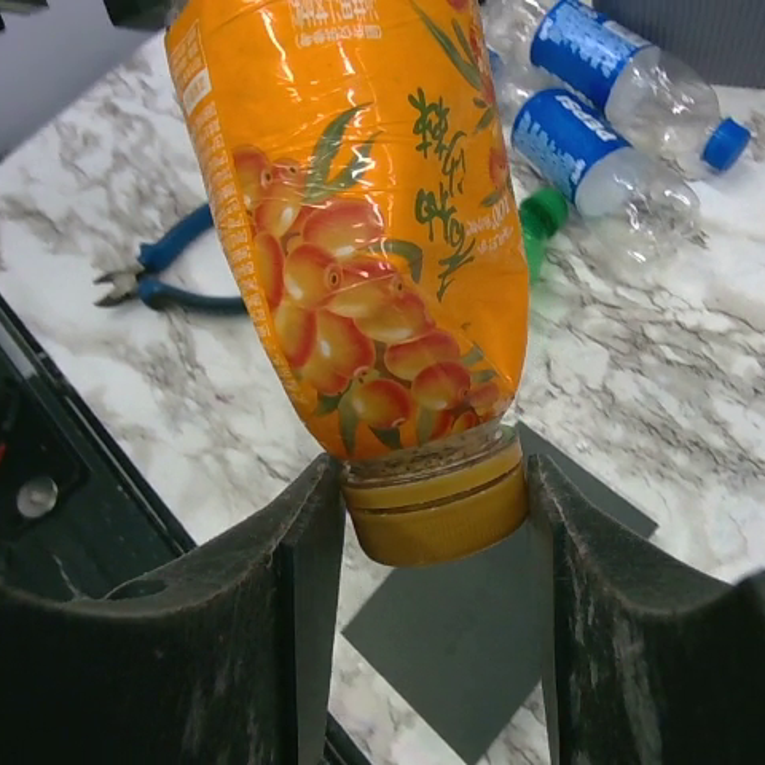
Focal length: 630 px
The orange bottle at (345, 128) stays where it is. Does the green bottle at (544, 211) need to be moved left or right to reach it?

left

Destination is the orange bottle at (345, 128). Moving the blue label at (557, 134) there: closer to the camera or farther from the camera?

closer

To get the green bottle at (544, 211) over to the orange bottle at (345, 128), would it have to move closer to the camera or farther from the camera?

closer

